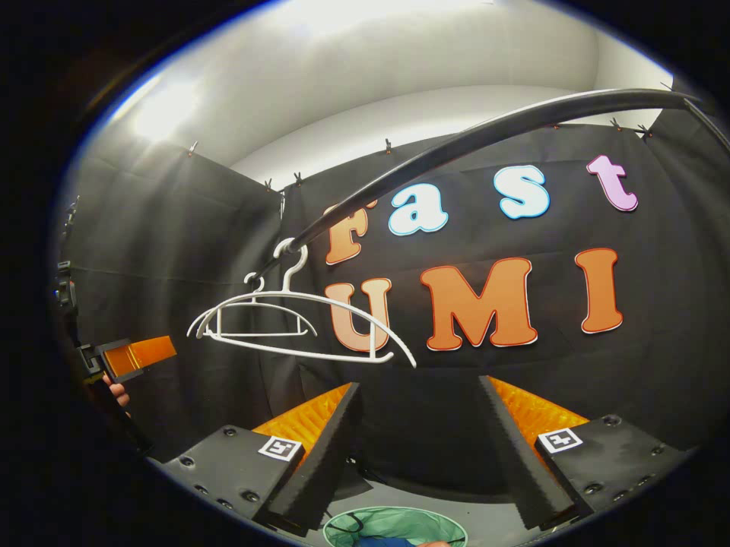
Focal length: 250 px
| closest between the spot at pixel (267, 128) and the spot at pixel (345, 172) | The spot at pixel (345, 172) |
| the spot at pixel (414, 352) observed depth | 0.924 meters |
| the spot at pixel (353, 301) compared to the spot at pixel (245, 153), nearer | The spot at pixel (353, 301) |
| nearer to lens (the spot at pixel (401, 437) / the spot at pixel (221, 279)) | The spot at pixel (401, 437) |
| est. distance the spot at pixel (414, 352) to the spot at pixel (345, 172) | 1.204 meters |
